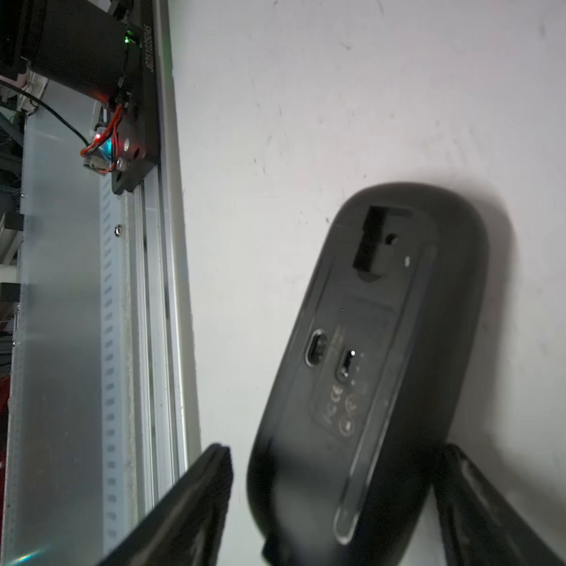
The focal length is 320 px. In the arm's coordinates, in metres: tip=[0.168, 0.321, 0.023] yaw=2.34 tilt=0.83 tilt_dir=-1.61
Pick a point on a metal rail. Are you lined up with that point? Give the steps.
Metal rail: pixel (164, 293)
Where the gripper would land if lowered vertically: (328, 462)
Gap right in the picture: about -0.151 m
Gap up in the picture: about 0.053 m
Picture right, in the arm's axes = (cos(yaw), sin(yaw)) = (cos(2.34), sin(2.34)) = (-0.696, 0.718)
Picture up, in the arm's axes = (-sin(yaw), cos(yaw)) = (-0.718, -0.696)
Move = gap right * picture right + gap up * picture up = -0.151 * (-0.696, 0.718) + 0.053 * (-0.718, -0.696) = (0.067, -0.145) m
New position = tip + move = (0.168, 0.321) + (0.067, -0.145) = (0.235, 0.176) m
Length of the move = sqrt(0.067^2 + (-0.145)^2) = 0.160 m
Lined up (within 0.02 m)? 0.160 >= 0.02, so no
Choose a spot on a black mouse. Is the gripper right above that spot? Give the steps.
Black mouse: pixel (376, 318)
Where the gripper would land if lowered vertically: (328, 462)
Gap right in the picture: about 0.019 m
Gap up in the picture: about 0.040 m
Picture right, in the arm's axes = (cos(yaw), sin(yaw)) = (cos(2.34), sin(2.34)) = (-0.696, 0.718)
Picture up, in the arm's axes = (-sin(yaw), cos(yaw)) = (-0.718, -0.696)
Move = gap right * picture right + gap up * picture up = 0.019 * (-0.696, 0.718) + 0.040 * (-0.718, -0.696) = (-0.042, -0.014) m
New position = tip + move = (0.168, 0.321) + (-0.042, -0.014) = (0.126, 0.307) m
Length of the move = sqrt((-0.042)^2 + (-0.014)^2) = 0.044 m
Lined up (within 0.02 m)? 0.044 >= 0.02, so no
